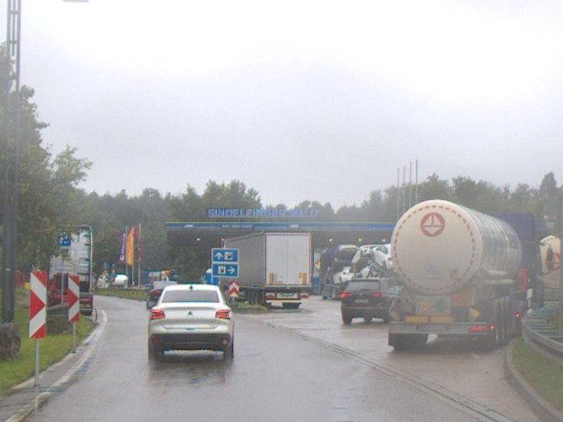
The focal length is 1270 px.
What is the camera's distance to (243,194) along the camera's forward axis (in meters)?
71.0

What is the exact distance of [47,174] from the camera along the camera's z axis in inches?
1651

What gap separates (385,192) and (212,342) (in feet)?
18.9

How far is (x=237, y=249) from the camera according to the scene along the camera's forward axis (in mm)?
71106

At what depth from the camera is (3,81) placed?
50.0 meters

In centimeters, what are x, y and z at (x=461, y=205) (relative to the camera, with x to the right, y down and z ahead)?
(401, -10, 2822)

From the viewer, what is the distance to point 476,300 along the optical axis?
97.4ft

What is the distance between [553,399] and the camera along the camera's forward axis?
51.0 ft

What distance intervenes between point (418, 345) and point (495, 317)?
89.2 inches

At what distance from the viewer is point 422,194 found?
2816 centimetres

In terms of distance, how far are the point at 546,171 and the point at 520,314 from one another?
3.18 m

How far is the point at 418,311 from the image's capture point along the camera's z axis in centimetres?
2791

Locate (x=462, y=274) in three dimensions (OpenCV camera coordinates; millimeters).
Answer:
(4030, 1352, 28004)

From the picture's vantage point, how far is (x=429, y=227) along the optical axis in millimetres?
28085

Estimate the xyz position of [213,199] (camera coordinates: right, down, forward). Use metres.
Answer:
(-3.76, -0.58, 70.92)
